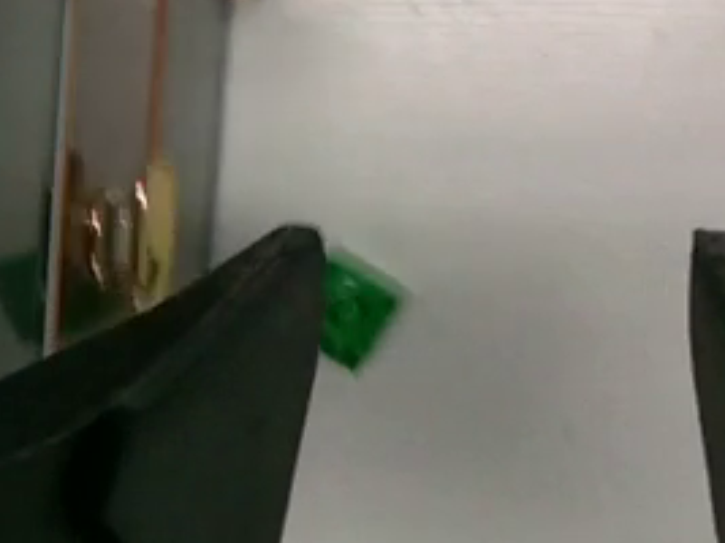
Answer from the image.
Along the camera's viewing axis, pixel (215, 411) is 11.0 cm out.
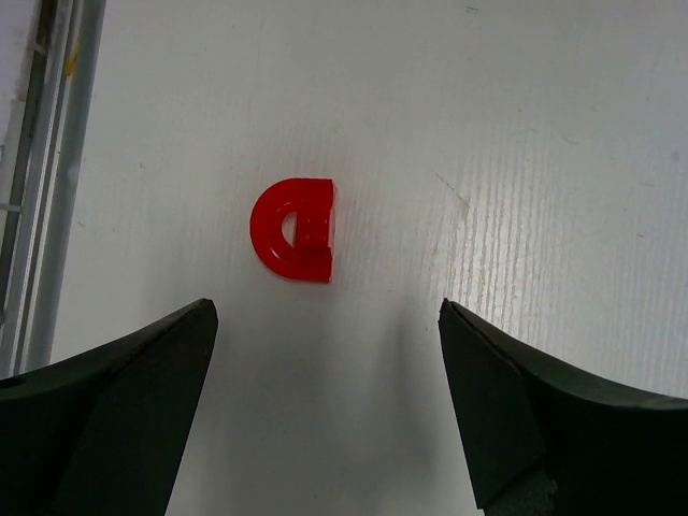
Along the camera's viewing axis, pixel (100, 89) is 23.1 cm out.
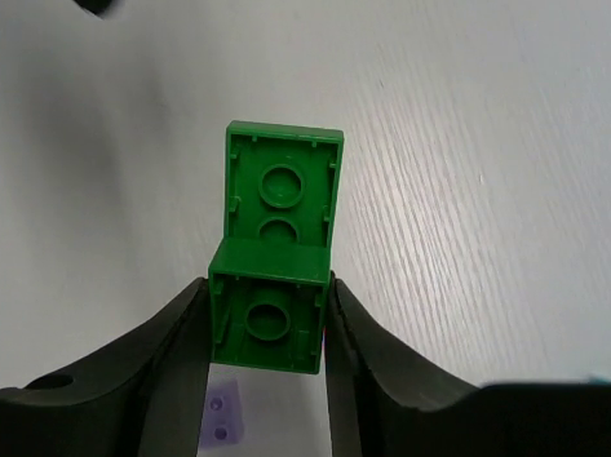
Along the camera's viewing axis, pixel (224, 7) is 32.3 cm out.
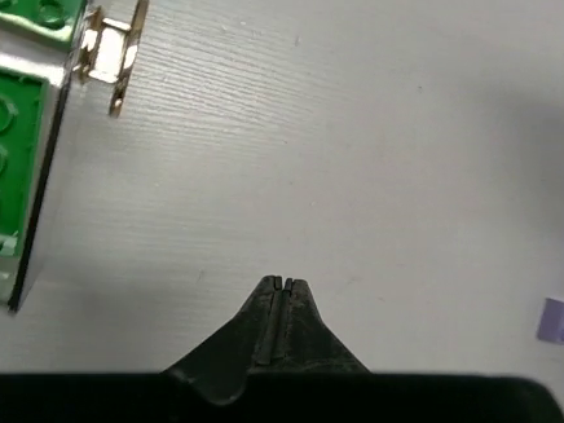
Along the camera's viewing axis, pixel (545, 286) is 39.2 cm out.
